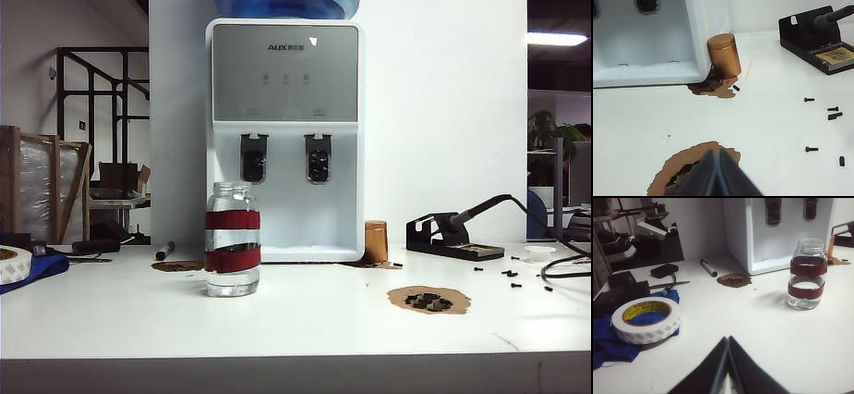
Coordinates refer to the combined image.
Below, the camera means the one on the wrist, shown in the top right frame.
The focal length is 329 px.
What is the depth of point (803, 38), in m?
0.589
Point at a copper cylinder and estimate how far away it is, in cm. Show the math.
Pixel: (723, 56)
Edges: (719, 34), (729, 78)
Apparent size = √((729 - 719)² + (78 - 34)²) = 45 px
Physical size ≈ 7.8 cm
Depth = focal length × physical size / apparent size = 329 × 7.8 / 45 = 57.0 cm
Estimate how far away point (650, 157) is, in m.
0.404
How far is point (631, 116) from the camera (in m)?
0.499
